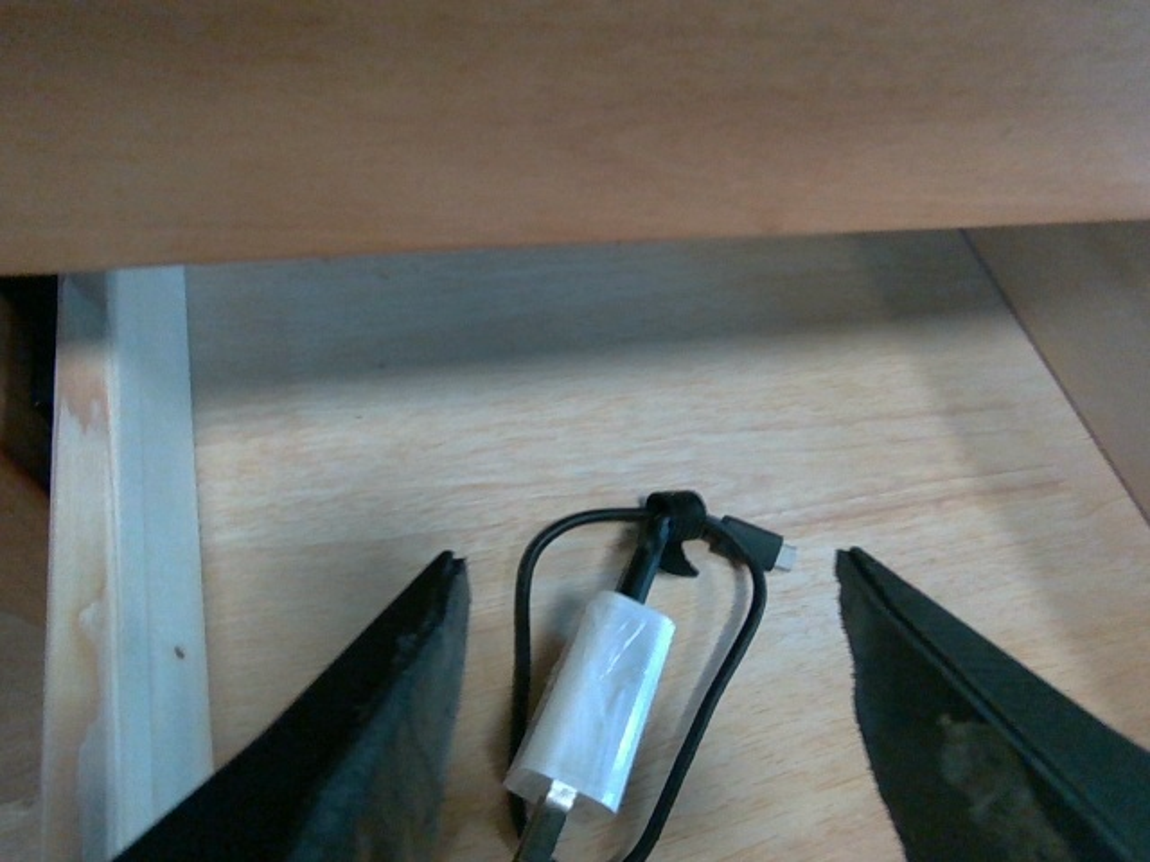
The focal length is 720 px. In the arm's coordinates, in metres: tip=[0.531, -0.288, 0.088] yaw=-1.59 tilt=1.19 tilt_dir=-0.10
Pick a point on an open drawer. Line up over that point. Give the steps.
Open drawer: at (541, 433)
Going straight down, the gripper lands at: (532, 734)
Offset right in the picture ≈ 0.002 m
Offset up in the picture ≈ 0.108 m
Picture right, in the arm's axes = (cos(yaw), sin(yaw)) = (cos(-1.59), sin(-1.59)) = (-0.019, -1.000)
Picture up, in the arm's axes = (-sin(yaw), cos(yaw)) = (1.000, -0.019)
Move = offset right × picture right + offset up × picture up = 0.002 × (-0.019, -1.000) + 0.108 × (1.000, -0.019) = (0.108, -0.004) m
Goal = tip + move = (0.531, -0.288) + (0.108, -0.004) = (0.639, -0.292) m
Length of the move = √(0.108² + (-0.004)²) = 0.108 m
Lined up to begin with (within 0.02 m)? 0.108 ≥ 0.02, so no
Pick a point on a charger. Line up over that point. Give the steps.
Charger: at (593, 703)
Going straight down, the gripper lands at: (532, 734)
Offset right in the picture ≈ 0.014 m
Offset up in the picture ≈ 0.007 m
Picture right, in the arm's axes = (cos(yaw), sin(yaw)) = (cos(-1.59), sin(-1.59)) = (-0.019, -1.000)
Picture up, in the arm's axes = (-sin(yaw), cos(yaw)) = (1.000, -0.019)
Move = offset right × picture right + offset up × picture up = 0.014 × (-0.019, -1.000) + 0.007 × (1.000, -0.019) = (0.007, -0.014) m
Goal = tip + move = (0.531, -0.288) + (0.007, -0.014) = (0.538, -0.302) m
Length of the move = √(0.007² + (-0.014)²) = 0.016 m
Lined up to begin with (within 0.02 m)? 0.016 < 0.02, so yes
